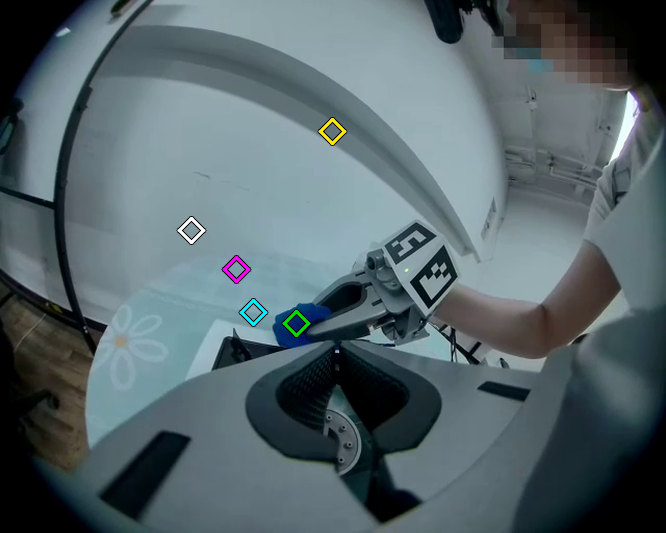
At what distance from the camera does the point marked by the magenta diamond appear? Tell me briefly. Somewhere near 440mm.
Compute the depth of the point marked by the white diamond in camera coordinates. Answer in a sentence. It's 502mm away.
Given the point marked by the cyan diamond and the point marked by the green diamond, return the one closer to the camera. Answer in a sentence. It looks like the point marked by the green diamond is nearer.
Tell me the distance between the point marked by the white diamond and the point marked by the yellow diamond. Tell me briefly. About 731mm.
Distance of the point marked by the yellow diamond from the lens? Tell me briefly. About 575mm from the camera.
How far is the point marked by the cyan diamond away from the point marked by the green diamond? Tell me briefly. Roughly 193mm in a straight line.
